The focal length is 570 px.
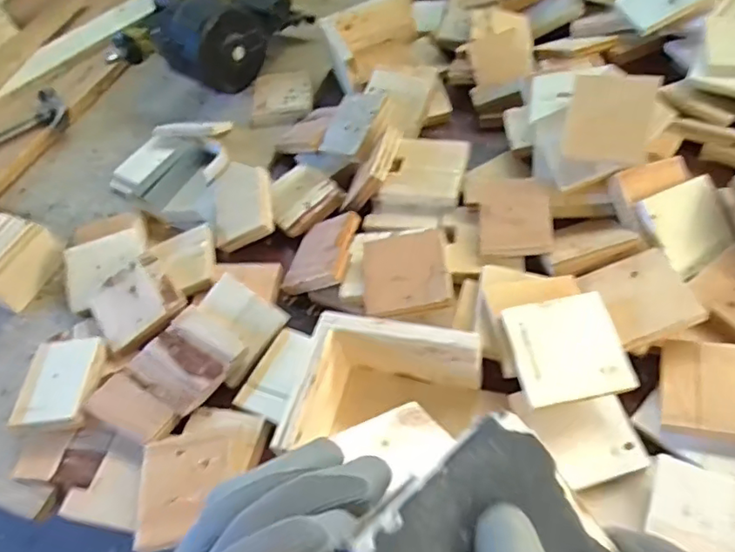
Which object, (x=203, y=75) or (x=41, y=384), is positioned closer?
(x=41, y=384)

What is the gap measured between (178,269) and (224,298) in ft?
0.233

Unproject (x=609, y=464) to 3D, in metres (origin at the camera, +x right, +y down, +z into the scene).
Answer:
(0.200, 0.155, 0.458)

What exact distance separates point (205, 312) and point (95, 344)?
11.8 centimetres

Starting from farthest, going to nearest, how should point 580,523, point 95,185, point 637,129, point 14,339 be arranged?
point 95,185 > point 14,339 > point 637,129 > point 580,523

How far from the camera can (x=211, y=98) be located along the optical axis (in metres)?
0.884

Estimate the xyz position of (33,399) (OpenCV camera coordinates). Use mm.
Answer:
(-325, 121, 580)

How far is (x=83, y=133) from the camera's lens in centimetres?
86.6

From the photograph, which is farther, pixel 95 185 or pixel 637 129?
pixel 95 185

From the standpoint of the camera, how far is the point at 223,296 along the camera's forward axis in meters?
0.615

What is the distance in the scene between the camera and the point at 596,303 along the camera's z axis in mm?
486

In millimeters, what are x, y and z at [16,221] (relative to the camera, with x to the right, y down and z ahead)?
(-400, -62, 678)

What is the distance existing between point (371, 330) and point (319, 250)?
0.183 m

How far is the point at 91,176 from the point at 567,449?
71.8cm

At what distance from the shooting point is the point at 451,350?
484 millimetres

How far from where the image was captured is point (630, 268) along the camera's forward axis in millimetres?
524

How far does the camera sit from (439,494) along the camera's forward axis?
176mm

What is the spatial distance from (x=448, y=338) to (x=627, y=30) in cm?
54.7

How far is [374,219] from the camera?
0.643 metres

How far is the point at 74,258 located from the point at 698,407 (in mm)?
665

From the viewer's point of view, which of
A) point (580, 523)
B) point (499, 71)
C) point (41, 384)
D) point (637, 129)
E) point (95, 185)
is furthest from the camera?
point (95, 185)

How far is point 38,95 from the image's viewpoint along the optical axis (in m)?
0.882

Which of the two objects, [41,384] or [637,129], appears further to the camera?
[41,384]
